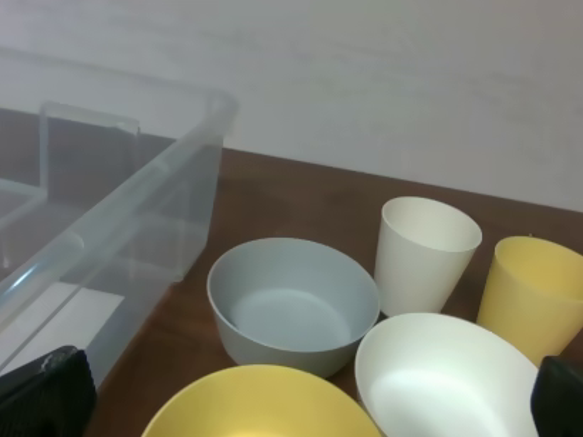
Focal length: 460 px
How far are you from the white bowl at [444, 375]? Measure from the fingertips. (in mm) A rough figure will do.
Answer:
From the fingertips, the distance to the white bowl at [444, 375] comes to 254 mm.
Where do I need to move, side to side and up and down, to be pointing at the yellow bowl at [260, 423], in mm? A rough figure will do.
Answer:
The sideways and vertical offset from the gripper's axis to the yellow bowl at [260, 423] is 26 mm left and 142 mm down.
Tell me the gap between the fingertips and the grey bowl at [292, 292]. (in mm) A rough figure will do.
Answer:
Measured from the fingertips, the grey bowl at [292, 292] is 287 mm away.
Distance of the yellow cup at [539, 302] from the gripper fingertips, in mm? A rough figure will do.
Answer:
The distance separating the yellow cup at [539, 302] from the fingertips is 251 mm.
How far is the yellow bowl at [260, 423] in front of your fingers, counting only the direction they point, in mm? A rough figure will do.
Answer:
Measured along the approach axis, the fingertips are short of the yellow bowl at [260, 423] by 119 mm.
